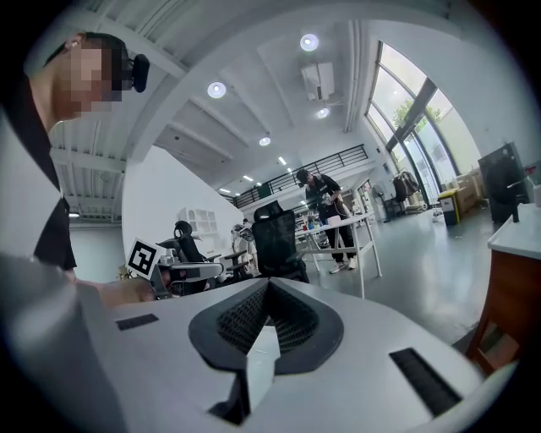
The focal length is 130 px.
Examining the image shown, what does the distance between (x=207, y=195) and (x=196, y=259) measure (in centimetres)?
325.0

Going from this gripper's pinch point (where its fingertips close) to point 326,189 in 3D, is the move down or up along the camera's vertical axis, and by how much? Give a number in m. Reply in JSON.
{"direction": "up", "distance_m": 0.427}

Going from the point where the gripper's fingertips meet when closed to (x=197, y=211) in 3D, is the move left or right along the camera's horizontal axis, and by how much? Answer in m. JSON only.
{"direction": "left", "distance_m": 1.818}

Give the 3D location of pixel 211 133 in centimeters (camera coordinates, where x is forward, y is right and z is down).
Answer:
(522.6, -276.9, -393.8)

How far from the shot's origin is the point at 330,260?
2315 mm

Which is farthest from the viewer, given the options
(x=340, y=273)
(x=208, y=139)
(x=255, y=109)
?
(x=208, y=139)

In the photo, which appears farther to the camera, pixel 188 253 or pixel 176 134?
pixel 176 134

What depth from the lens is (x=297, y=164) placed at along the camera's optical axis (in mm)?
6726

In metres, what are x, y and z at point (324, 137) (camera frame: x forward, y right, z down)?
(5.808, 2.897, -4.080)

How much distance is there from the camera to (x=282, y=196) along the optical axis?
21.494 ft

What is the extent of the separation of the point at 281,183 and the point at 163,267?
687.9 cm

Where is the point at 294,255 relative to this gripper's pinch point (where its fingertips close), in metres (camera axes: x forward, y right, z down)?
(0.725, 0.179, 0.225)

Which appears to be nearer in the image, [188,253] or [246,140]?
[188,253]

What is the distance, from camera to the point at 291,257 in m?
0.800

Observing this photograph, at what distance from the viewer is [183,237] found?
3.361ft

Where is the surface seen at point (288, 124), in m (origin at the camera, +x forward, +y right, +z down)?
(5.903, 1.034, -4.784)

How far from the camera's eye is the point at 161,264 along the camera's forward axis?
186mm

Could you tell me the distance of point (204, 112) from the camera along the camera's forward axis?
408.4 centimetres

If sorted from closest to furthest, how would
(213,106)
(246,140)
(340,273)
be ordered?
(340,273), (213,106), (246,140)

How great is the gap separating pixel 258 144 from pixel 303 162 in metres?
2.855

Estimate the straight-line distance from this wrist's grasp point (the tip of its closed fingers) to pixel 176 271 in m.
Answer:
0.198

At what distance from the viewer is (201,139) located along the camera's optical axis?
5.159 m

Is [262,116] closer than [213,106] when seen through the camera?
No

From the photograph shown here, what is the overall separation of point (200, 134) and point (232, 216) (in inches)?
170.83

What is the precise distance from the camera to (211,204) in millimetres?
3869

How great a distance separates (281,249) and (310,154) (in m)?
6.400

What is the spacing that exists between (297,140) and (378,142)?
156.96 inches
